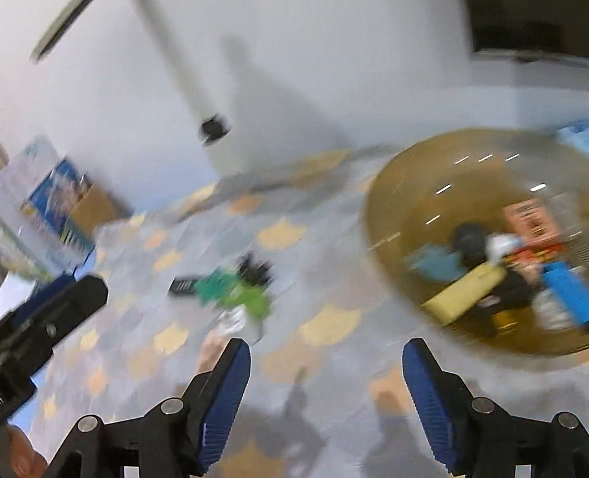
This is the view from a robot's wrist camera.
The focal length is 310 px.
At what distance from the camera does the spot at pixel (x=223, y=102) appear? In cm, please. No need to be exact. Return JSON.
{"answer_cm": 44}
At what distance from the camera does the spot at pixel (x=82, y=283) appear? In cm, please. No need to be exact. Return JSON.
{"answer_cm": 12}
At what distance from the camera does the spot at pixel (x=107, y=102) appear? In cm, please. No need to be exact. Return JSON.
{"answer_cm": 45}
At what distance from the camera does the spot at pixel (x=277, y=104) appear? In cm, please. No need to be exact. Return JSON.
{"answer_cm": 43}
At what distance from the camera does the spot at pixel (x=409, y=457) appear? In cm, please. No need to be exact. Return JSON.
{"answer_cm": 16}
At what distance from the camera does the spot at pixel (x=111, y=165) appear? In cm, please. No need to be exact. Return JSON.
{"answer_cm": 55}
